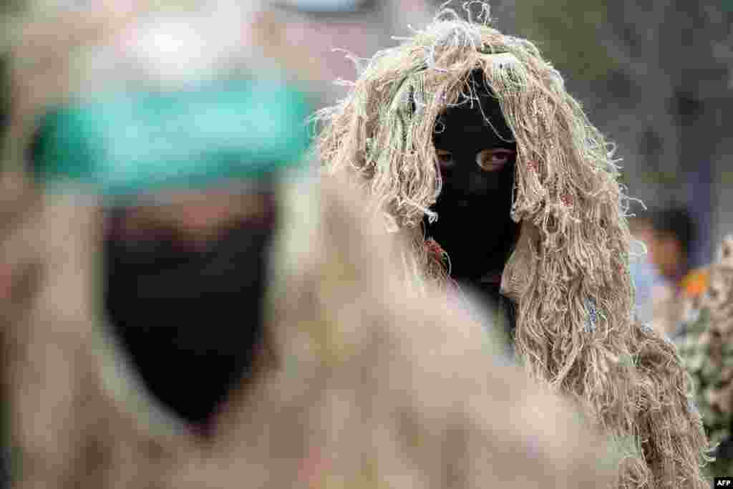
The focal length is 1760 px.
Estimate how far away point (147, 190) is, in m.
1.49
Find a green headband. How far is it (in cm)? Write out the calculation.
Position in the image: (172, 138)
Opposite edges: (31, 155), (304, 122)
Size in the image = sqrt((304 - 31)^2 + (155 - 122)^2) = 275 px
Real size: about 23.3 cm
Distance from the camera = focal length * real size / size in the image = 1760 * 23.3 / 275 = 149.1 cm
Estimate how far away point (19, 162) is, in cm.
149.5
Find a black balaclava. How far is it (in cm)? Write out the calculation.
Position in the image: (475, 189)
Opposite edges: (472, 72), (510, 321)
Size in the image = sqrt((510 - 472)^2 + (321 - 72)^2) = 252 px
Real size: about 37.9 cm
Distance from the camera = focal length * real size / size in the image = 1760 * 37.9 / 252 = 264.7 cm
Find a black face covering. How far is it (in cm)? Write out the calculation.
Position in the image: (187, 311)
Opposite edges: (173, 231), (200, 424)
Size in the image = sqrt((200 - 173)^2 + (424 - 231)^2) = 195 px
Real size: about 16.9 cm
Distance from the camera = focal length * real size / size in the image = 1760 * 16.9 / 195 = 152.5 cm
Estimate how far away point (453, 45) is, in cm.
272.4
